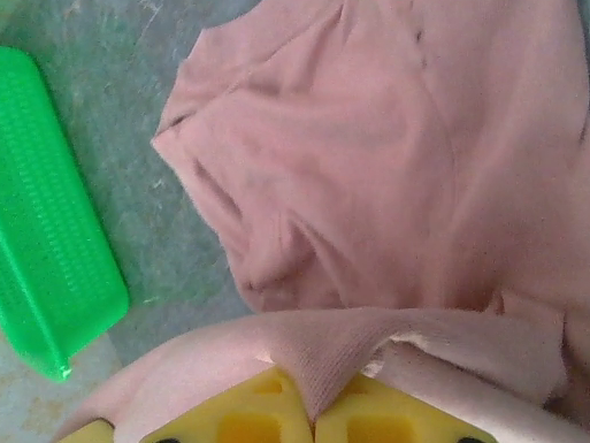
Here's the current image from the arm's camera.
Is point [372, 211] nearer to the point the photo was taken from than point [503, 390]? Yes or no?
no
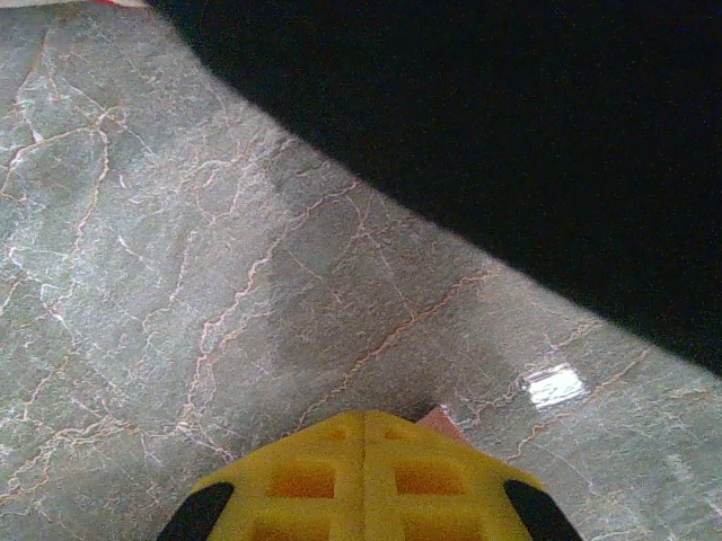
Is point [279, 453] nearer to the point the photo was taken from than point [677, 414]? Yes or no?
yes
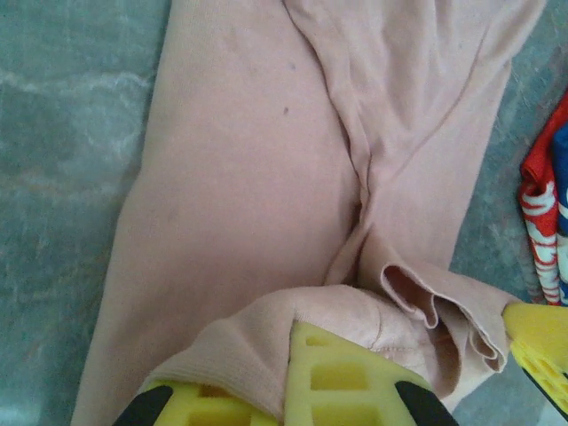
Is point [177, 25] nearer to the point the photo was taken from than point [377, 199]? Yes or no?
yes
